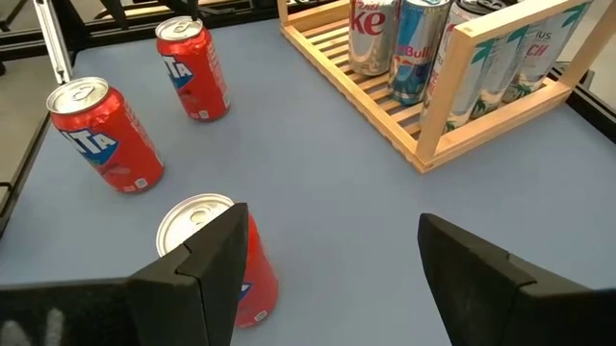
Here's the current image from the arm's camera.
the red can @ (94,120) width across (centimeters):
6
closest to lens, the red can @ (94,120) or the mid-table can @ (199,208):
mid-table can
